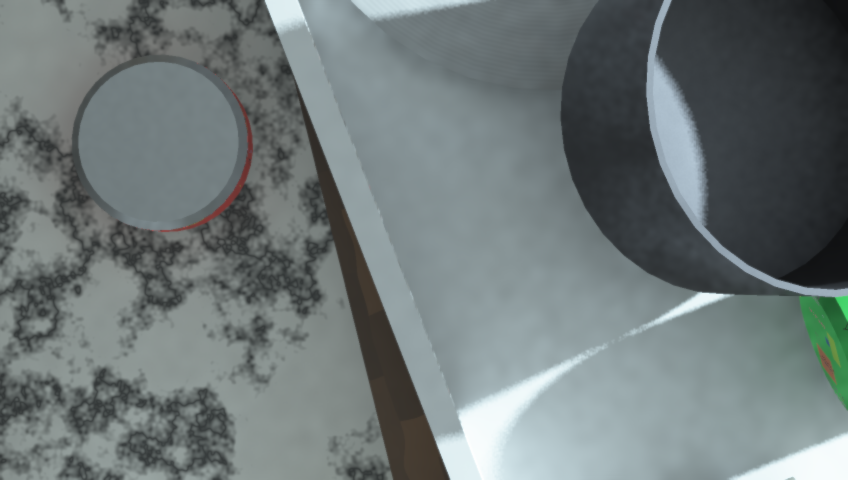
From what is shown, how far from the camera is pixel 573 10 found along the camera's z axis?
89.1 centimetres

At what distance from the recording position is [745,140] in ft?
2.791

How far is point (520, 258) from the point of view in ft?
2.943

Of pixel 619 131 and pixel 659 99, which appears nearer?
pixel 619 131

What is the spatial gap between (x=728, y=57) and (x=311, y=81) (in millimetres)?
197

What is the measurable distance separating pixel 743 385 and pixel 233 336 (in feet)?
0.835

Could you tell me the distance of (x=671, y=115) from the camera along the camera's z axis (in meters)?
0.839

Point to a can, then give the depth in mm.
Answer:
(162,143), 867 mm

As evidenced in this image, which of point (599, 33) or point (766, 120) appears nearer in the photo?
point (599, 33)

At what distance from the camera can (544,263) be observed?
897 mm

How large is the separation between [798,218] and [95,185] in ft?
1.102

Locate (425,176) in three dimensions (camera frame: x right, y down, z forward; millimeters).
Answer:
(1, -32, 898)

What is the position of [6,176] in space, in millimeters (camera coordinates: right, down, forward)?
(-208, -32, 902)

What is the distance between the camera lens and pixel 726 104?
848 mm

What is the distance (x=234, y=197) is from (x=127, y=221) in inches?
2.19

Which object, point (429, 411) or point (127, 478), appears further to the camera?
point (127, 478)

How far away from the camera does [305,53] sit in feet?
2.713

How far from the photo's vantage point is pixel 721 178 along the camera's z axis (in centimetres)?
84.6
